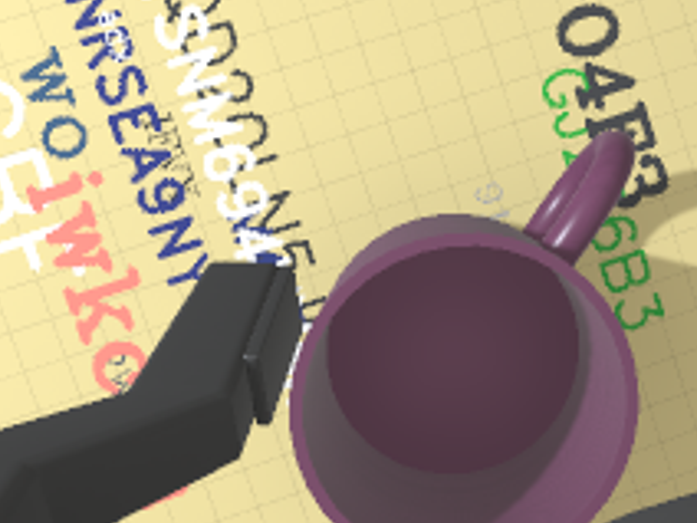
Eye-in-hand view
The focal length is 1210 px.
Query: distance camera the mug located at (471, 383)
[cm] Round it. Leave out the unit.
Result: 36
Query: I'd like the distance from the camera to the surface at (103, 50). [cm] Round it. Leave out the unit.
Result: 36
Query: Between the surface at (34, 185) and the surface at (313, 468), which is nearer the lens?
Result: surface at (313, 468)
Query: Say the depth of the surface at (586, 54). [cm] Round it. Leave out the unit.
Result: 35
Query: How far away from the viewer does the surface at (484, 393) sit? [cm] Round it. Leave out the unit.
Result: 36
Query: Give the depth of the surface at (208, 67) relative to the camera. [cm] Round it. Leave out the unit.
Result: 36
